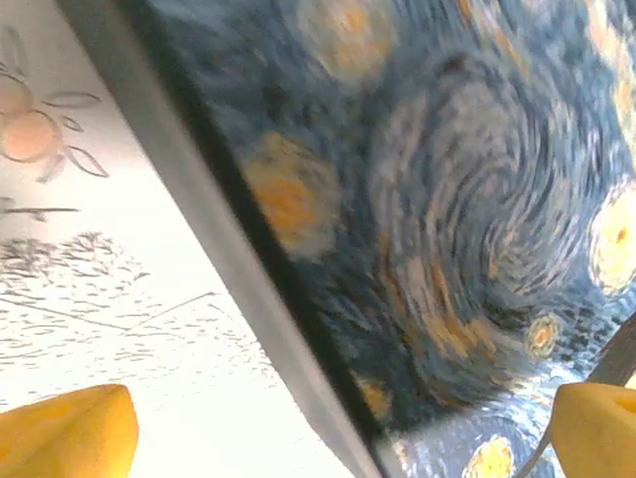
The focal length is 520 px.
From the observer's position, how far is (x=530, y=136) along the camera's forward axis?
0.088 metres

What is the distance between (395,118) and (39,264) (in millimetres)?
97

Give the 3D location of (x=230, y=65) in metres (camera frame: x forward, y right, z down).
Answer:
(0.063, -0.011, -0.021)

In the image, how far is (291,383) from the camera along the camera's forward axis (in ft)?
0.531

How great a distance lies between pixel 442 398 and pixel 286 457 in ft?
0.313

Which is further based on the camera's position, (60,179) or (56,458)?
(60,179)

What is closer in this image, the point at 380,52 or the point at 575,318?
the point at 380,52

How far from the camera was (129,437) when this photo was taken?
0.095m

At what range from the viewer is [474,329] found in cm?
9.1

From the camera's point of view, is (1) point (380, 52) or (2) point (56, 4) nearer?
(1) point (380, 52)

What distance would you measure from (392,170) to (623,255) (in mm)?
64

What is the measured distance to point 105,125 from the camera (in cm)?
12.8

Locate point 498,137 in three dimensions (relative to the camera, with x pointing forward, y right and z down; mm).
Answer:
(85, 31, -17)

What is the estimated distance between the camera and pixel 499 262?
90 mm

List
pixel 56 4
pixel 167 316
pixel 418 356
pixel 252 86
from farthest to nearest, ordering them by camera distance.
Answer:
1. pixel 167 316
2. pixel 56 4
3. pixel 418 356
4. pixel 252 86

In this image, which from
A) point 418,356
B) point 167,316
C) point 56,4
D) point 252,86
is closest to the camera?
point 252,86

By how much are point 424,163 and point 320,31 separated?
25 millimetres

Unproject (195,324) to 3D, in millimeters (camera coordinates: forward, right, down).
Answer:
(148, -34, 24)

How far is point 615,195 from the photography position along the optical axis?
0.102 meters

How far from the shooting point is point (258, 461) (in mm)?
165

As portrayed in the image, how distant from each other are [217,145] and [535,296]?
2.62 inches

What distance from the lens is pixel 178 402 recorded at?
0.150 m

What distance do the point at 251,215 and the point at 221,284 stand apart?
8.3 centimetres
